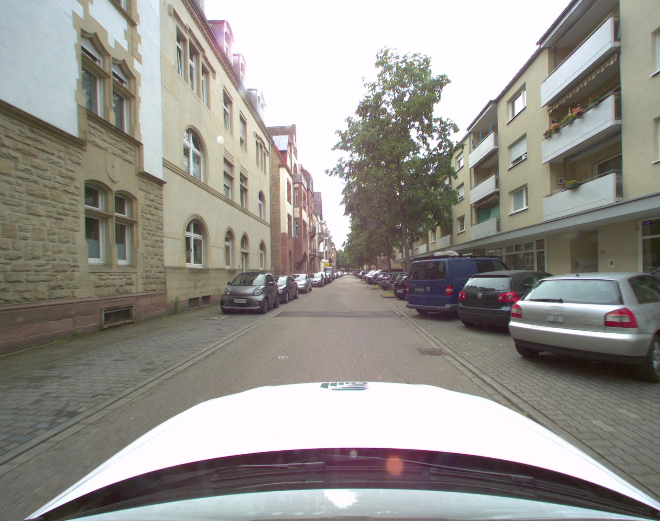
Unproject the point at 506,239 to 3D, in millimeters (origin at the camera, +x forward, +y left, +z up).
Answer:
(15725, -9793, 1140)

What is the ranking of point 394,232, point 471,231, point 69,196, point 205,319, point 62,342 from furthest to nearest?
1. point 394,232
2. point 471,231
3. point 205,319
4. point 69,196
5. point 62,342

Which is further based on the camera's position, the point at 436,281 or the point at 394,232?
the point at 394,232

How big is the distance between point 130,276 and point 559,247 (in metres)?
17.3

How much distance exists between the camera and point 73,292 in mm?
6815

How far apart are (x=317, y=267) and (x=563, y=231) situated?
150 feet

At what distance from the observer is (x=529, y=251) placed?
1553 cm

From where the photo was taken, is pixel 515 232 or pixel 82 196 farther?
pixel 515 232

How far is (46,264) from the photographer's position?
6257 millimetres

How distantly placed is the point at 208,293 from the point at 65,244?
258 inches

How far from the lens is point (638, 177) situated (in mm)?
9570

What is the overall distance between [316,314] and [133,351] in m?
6.02

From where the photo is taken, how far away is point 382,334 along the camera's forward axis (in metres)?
7.04

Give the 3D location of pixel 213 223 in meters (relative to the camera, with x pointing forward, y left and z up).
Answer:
(13.91, 5.48, 1.69)

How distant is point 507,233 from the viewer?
49.7 ft

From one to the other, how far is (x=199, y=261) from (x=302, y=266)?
1073 inches

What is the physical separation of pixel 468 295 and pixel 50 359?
8.70 m

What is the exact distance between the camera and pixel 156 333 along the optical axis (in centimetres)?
732

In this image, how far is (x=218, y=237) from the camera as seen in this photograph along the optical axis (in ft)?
47.3

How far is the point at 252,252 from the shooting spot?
63.6 ft

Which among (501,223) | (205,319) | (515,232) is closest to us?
(205,319)

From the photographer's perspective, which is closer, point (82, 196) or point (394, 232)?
point (82, 196)

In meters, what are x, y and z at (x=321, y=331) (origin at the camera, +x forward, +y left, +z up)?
(7.42, 0.22, -1.83)
